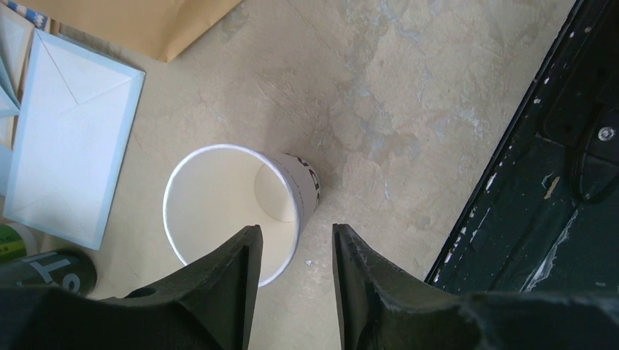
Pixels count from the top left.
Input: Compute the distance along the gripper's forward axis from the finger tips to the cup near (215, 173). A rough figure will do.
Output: 7 cm.
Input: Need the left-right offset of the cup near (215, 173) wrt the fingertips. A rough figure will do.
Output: Left: 6 cm.
